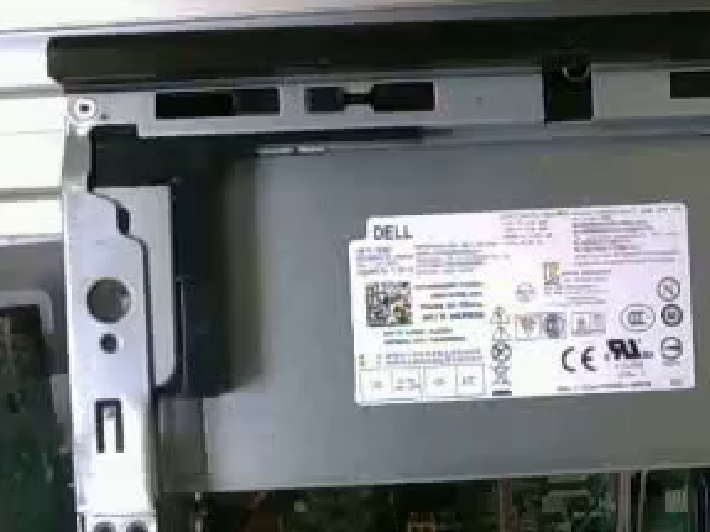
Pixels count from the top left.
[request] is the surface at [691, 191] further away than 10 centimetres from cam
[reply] Yep
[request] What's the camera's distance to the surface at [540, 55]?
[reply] About 8.4 inches
